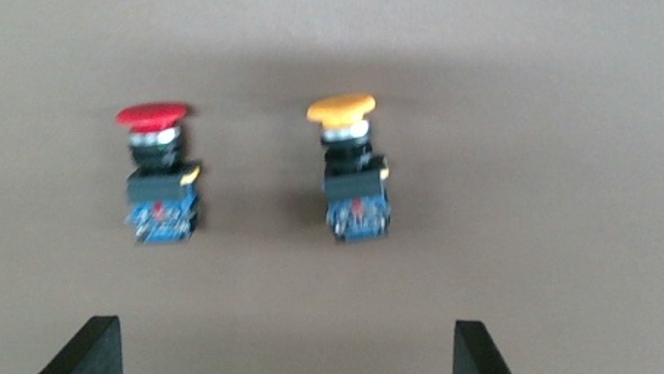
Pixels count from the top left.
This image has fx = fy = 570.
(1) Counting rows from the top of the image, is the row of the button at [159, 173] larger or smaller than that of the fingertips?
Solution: smaller
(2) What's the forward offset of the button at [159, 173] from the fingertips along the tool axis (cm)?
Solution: 16.9cm
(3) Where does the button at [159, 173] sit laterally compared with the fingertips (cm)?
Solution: 8.7cm left
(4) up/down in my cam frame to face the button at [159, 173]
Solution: up
